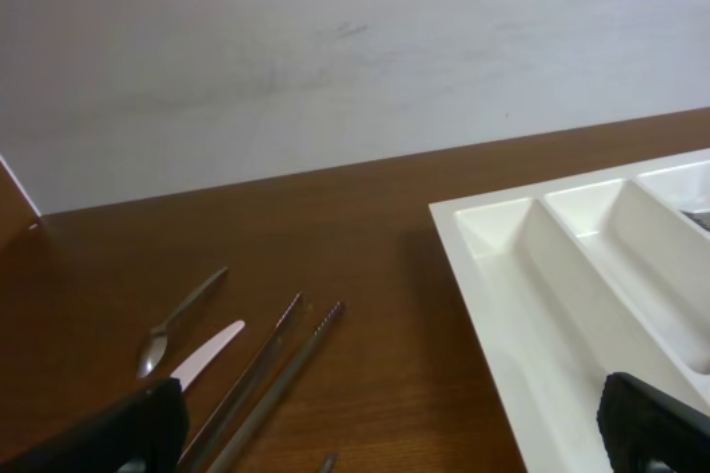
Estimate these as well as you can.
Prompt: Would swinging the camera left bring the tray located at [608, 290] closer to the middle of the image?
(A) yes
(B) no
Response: B

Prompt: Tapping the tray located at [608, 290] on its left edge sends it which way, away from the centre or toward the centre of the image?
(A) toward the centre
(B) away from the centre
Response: B

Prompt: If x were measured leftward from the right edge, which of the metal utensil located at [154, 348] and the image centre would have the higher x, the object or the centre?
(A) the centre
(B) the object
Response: B

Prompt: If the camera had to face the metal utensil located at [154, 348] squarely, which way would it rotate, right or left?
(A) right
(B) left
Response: B

